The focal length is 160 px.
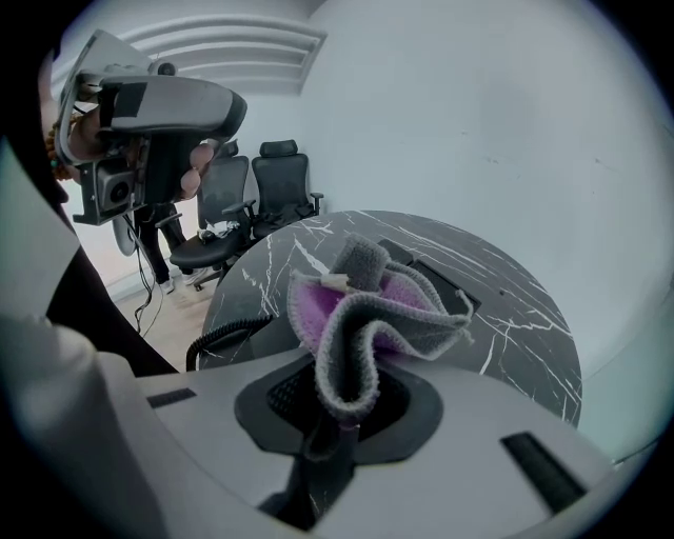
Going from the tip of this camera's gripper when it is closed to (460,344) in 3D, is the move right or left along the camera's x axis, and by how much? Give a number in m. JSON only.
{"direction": "right", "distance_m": 0.170}

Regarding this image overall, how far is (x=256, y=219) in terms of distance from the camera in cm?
117.2

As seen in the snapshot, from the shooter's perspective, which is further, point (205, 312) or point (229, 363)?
point (205, 312)

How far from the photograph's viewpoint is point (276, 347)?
0.142 meters

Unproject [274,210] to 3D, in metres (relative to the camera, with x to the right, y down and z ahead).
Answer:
(-0.598, -0.519, 1.328)

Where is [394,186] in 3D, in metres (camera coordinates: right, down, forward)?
(0.277, -0.418, 0.751)

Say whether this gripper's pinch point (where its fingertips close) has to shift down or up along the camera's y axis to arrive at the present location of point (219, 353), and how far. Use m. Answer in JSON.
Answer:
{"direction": "down", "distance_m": 0.052}

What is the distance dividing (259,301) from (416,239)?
0.417 m

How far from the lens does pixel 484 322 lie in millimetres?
200

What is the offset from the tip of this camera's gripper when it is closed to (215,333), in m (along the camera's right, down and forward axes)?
(-0.146, 0.027, 0.051)

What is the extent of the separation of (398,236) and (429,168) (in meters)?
0.422

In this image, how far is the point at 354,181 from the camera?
3.182ft

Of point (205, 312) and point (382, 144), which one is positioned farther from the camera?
point (205, 312)

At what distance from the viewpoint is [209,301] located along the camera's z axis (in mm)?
1053

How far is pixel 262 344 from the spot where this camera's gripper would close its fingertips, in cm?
8.6

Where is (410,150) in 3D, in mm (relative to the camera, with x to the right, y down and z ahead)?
(319, -543, 603)

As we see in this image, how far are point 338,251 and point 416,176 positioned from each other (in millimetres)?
590

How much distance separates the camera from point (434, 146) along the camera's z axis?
51.2 centimetres

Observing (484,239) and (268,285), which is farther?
(484,239)

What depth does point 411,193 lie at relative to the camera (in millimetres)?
686

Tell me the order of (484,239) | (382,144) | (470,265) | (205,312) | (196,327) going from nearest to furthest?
(470,265) < (484,239) < (382,144) < (196,327) < (205,312)

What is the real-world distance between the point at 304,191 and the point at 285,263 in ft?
4.233

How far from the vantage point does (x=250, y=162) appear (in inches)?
45.79

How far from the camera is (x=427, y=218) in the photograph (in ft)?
1.955

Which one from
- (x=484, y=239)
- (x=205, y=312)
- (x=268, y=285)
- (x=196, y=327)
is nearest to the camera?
(x=268, y=285)

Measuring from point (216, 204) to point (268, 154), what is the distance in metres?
0.629

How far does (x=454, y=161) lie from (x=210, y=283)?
6.099 feet
